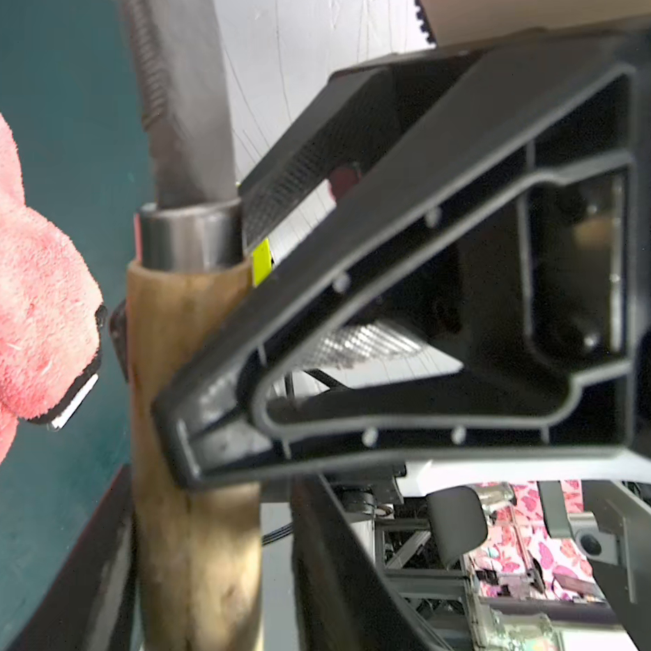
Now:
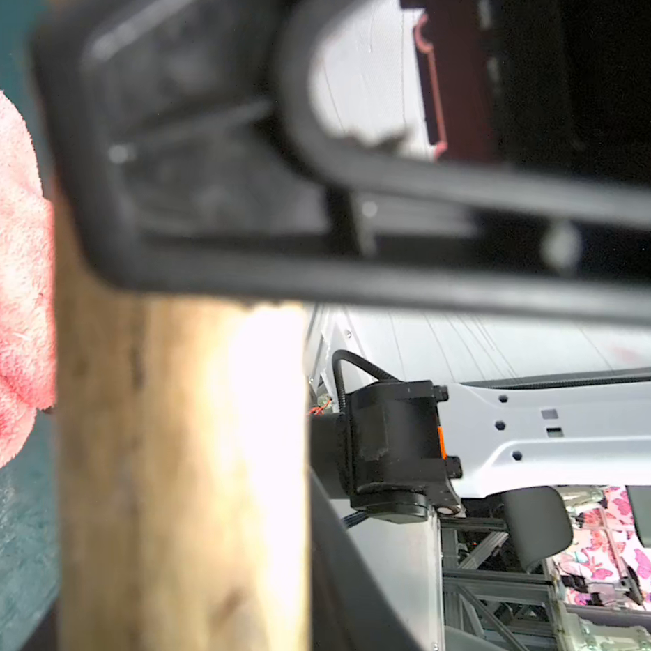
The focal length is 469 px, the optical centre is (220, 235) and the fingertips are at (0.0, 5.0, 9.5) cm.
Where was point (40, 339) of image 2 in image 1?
[30, 349]
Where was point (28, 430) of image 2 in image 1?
[10, 439]
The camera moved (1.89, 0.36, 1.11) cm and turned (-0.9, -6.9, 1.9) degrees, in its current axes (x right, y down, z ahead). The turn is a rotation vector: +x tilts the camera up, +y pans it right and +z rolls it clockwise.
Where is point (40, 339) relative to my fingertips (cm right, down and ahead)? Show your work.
In image 1: (30, 349)
Lens distortion: small
With the camera's turn undone = (30, 349) rotated by (0.9, 6.9, -1.9) degrees = (97, 342)
Shift in x = 97 - 40 = 57 px
Pixels from centre = 97 - 220 = -123 px
Depth = (focal length * move right - pixels from centre * move ahead) / shift = (469 * 1.89 - (-123) * 1.11) / 57 = (886.41 - (-136.53)) / 57 = 1022.94 / 57 = 17.9 cm
Right of the camera ≈ -6.9 cm
Down from the camera ≈ 3.7 cm
Offset = (right, down, depth) - fingertips = (-6.9, 3.7, 17.9) - (0.0, 5.0, 9.5) = (-6.9, -1.3, 8.4) cm
Is that point where the fingertips would close? no
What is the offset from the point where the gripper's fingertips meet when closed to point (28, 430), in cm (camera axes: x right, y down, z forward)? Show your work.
In image 1: (10, 439)
Lens distortion: small
With the camera's turn undone = (10, 439) rotated by (0.9, 6.9, -1.9) degrees = (82, 427)
Shift in x = 82 - 28 = 54 px
Pixels from centre = 82 - 220 = -138 px
Depth = (focal length * move right - pixels from centre * move ahead) / shift = (469 * 1.89 - (-138) * 1.11) / 54 = (886.41 - (-153.18)) / 54 = 1039.59 / 54 = 19.3 cm
Right of the camera ≈ -7.9 cm
Down from the camera ≈ 7.5 cm
Offset = (right, down, depth) - fingertips = (-7.9, 7.5, 19.3) - (0.0, 5.0, 9.5) = (-7.9, 2.5, 9.8) cm
Is that point where the fingertips would close? no
